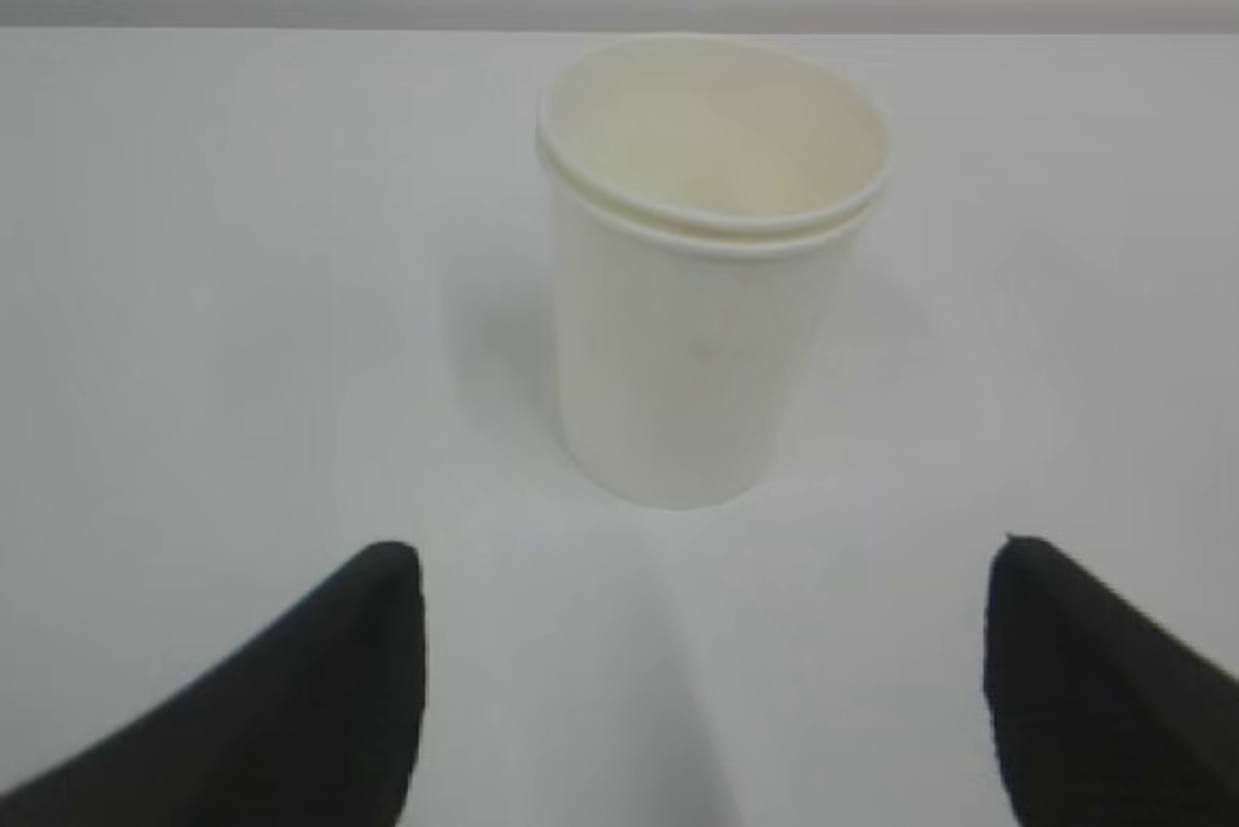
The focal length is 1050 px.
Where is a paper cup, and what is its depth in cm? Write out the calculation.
Position in the image: (718, 166)
Endpoints: (713, 37), (713, 501)
Span in the image = 501 - 37 = 464 px
Real span ≈ 10.7 cm
Distance from the camera = focal length · real span / span in the image = 1050 · 10.7 / 464 = 24.2 cm
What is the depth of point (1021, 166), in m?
0.402
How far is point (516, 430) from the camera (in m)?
0.263
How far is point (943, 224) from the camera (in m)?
0.363
